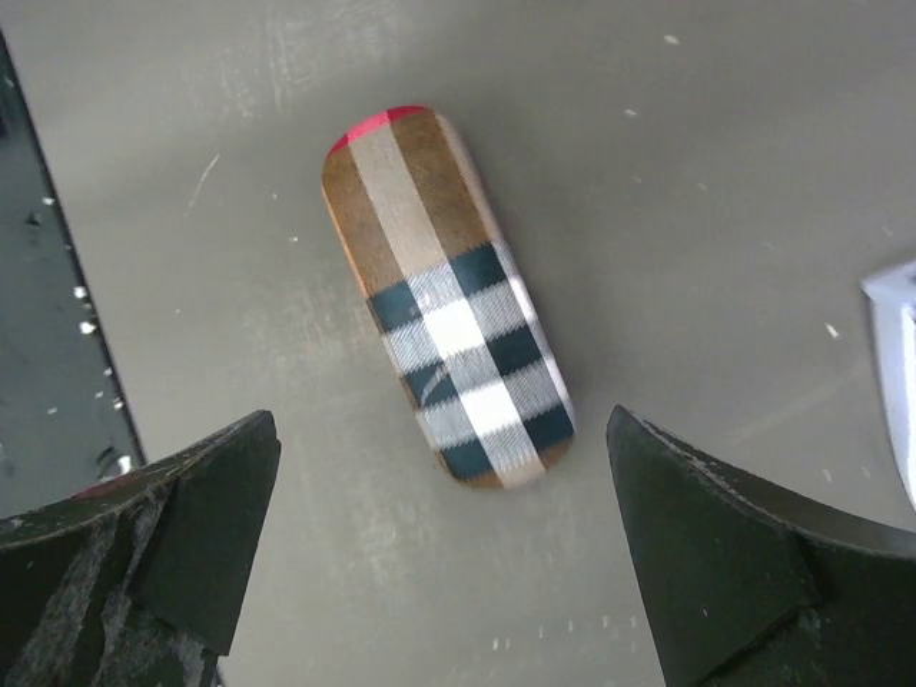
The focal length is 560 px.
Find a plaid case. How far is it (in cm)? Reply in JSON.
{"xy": [427, 251], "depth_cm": 21.4}
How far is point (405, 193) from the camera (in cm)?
21.5
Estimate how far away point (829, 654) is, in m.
0.07
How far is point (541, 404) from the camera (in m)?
0.22
